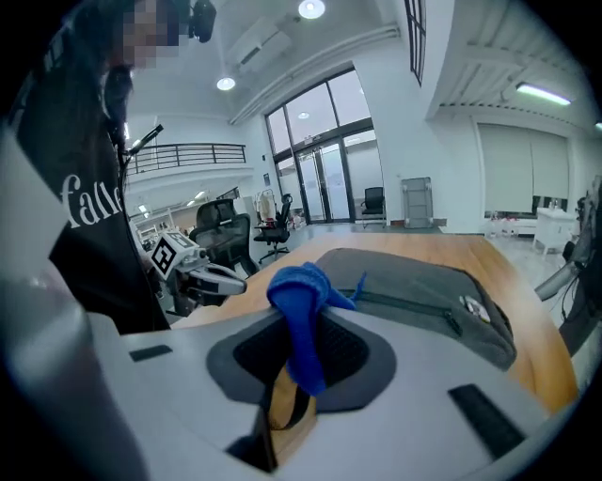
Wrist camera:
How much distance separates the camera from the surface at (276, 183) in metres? 5.20
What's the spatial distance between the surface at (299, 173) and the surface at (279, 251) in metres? 3.14
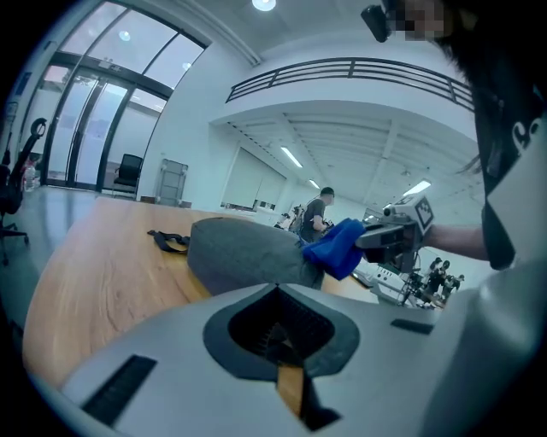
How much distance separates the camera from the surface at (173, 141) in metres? 2.33
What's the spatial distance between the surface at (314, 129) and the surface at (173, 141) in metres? 3.23
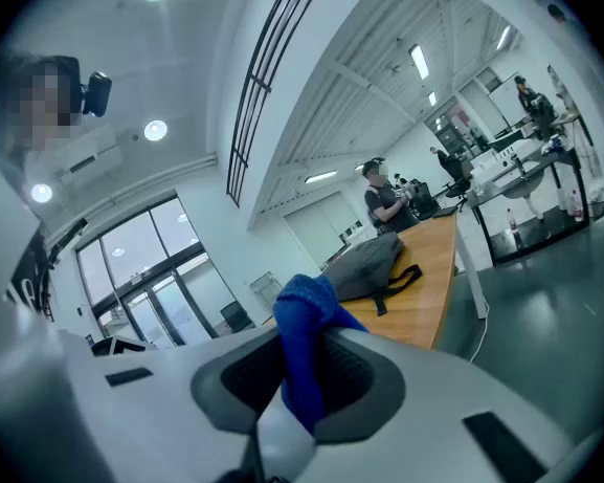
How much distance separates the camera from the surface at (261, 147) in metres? 2.23
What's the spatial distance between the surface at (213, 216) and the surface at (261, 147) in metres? 2.65
